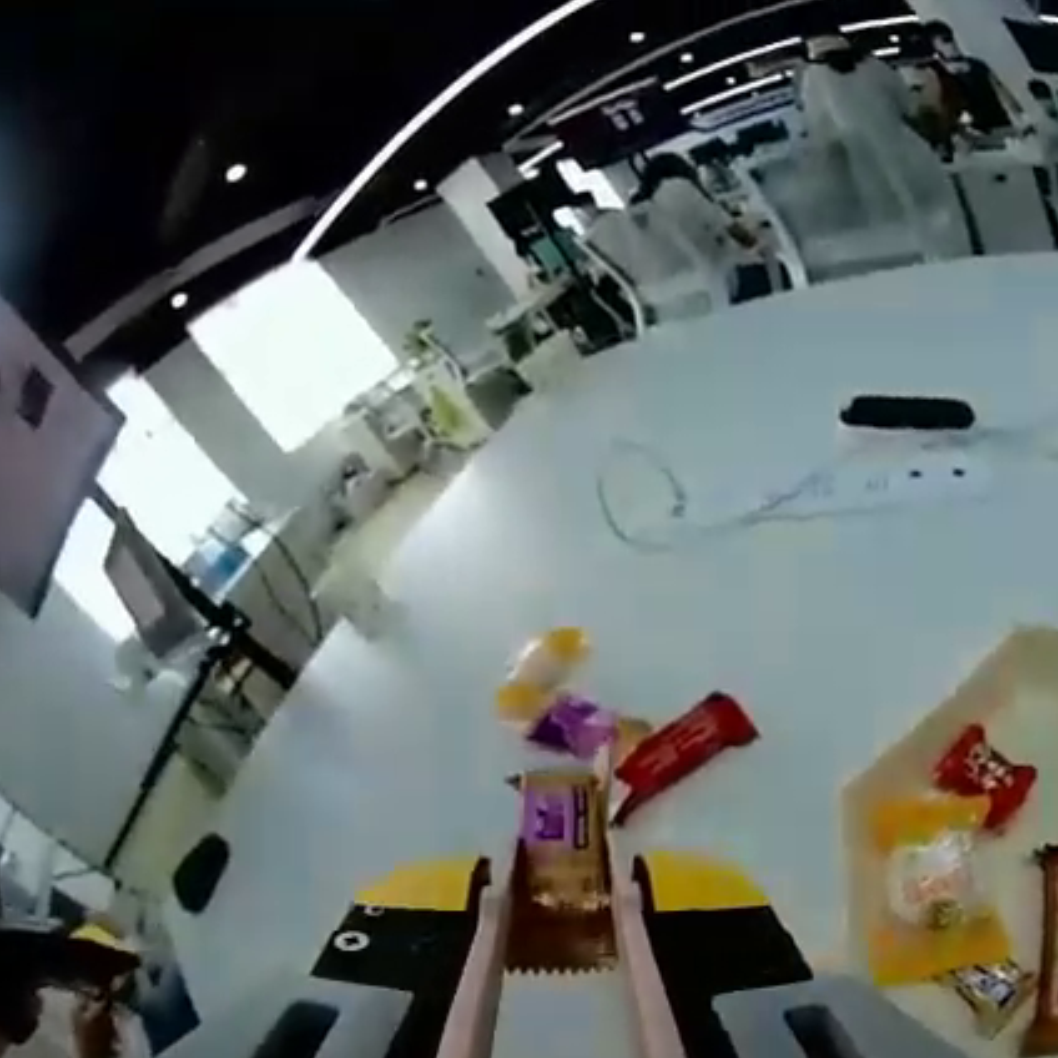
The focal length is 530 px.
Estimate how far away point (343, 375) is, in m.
4.467
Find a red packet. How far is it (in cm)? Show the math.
Pixel: (712, 727)
Endpoints: (626, 784), (742, 710)
Apparent span = sqrt((742 - 626)**2 + (784 - 710)**2) = 138 px
Physical span ~ 7.2 cm
Distance from the camera = focal length * physical span / apparent span = 530 * 7.2 / 138 = 27.7 cm
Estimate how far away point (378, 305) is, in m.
4.640
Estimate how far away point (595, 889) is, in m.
0.109
